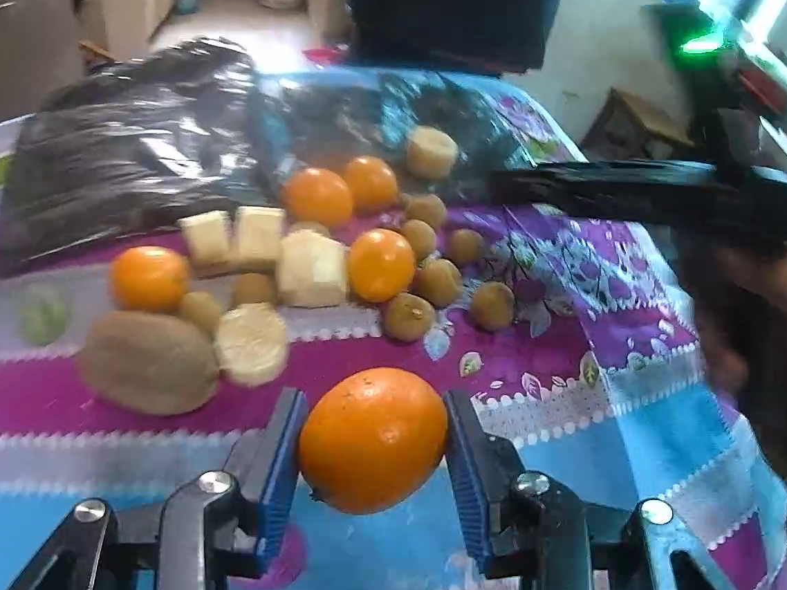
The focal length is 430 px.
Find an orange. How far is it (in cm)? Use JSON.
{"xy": [372, 439], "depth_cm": 9.9}
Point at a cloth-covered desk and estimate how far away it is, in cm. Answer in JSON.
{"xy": [28, 484], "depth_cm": 14.7}
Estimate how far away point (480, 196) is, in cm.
29.9
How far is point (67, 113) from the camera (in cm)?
27.3
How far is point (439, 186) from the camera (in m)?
0.297
